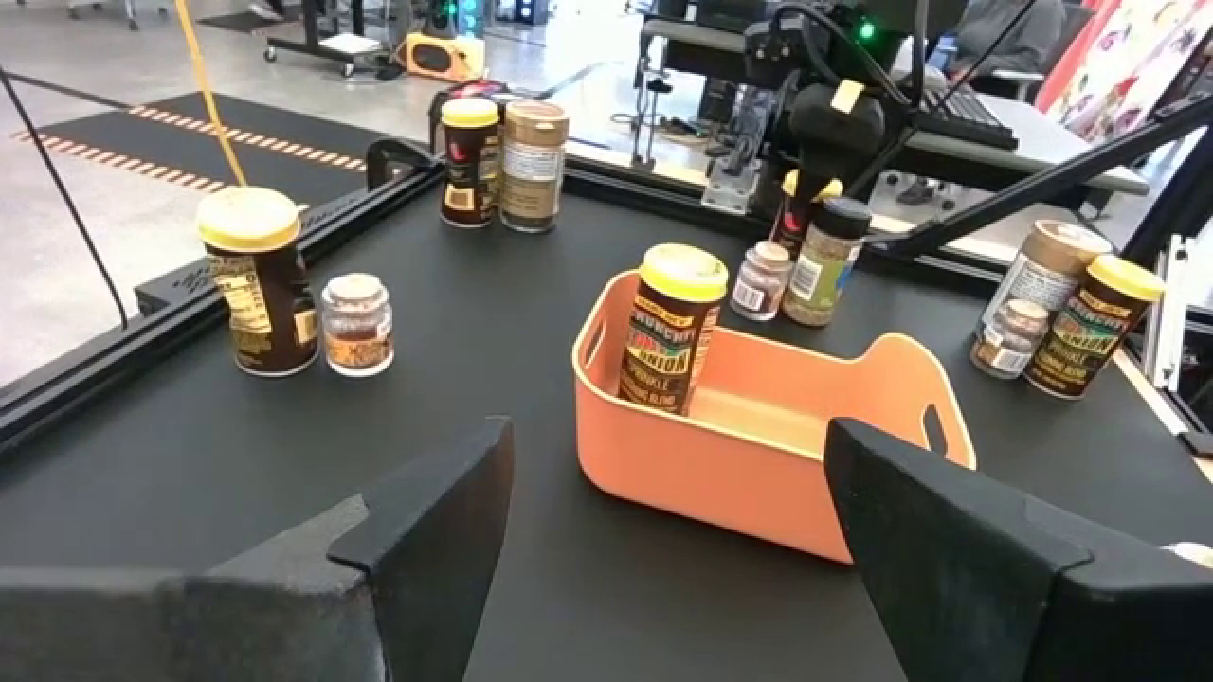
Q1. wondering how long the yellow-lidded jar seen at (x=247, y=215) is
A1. roughly 11.3 cm

